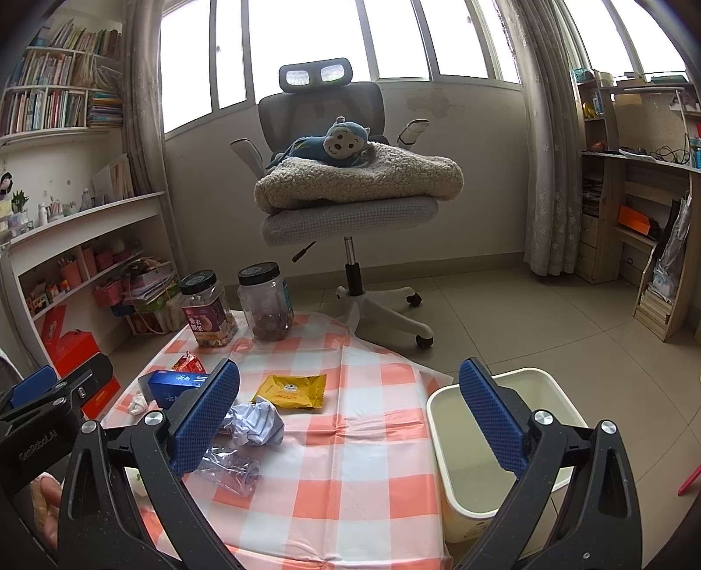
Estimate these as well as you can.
The distance from the camera to the yellow packet seen at (292, 390) is 0.423m.
The image puts the crumpled paper ball seen at (256, 423) at a depth of 0.319m.
The blue box seen at (175, 386) is at a depth of 0.312m.
